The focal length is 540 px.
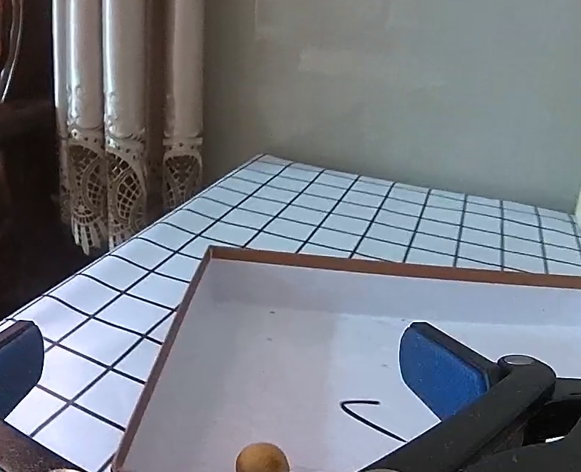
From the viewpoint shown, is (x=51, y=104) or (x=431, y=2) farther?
(x=51, y=104)

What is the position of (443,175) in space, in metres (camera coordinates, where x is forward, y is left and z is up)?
(0.690, -0.201, 0.076)

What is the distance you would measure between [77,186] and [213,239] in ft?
1.042

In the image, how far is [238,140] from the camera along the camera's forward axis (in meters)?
0.773

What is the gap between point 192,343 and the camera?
1.065 feet

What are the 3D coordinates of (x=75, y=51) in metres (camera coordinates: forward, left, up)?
(0.634, 0.274, 0.237)

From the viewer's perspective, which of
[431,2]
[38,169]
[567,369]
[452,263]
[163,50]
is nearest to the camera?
[567,369]

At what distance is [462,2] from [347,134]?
0.763ft

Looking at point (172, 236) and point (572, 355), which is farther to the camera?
point (172, 236)

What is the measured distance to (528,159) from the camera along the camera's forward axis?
643 millimetres

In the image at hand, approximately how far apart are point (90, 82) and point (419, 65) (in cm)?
42.3

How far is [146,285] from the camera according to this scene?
1.374 ft

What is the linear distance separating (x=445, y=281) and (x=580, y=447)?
12.93 inches

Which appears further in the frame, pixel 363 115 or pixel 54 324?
pixel 363 115

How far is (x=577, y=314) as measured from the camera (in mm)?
391

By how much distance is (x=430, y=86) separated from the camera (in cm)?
65.7

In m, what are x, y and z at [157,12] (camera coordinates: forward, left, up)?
(0.652, 0.169, 0.290)

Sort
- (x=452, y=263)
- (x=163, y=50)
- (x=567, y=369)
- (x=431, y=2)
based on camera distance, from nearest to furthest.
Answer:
(x=567, y=369), (x=452, y=263), (x=431, y=2), (x=163, y=50)

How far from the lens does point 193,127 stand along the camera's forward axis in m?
0.724

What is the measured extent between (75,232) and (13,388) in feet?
2.243

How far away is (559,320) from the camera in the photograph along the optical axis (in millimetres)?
394

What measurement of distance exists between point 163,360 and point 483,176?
0.523m

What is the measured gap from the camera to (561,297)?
1.270 feet
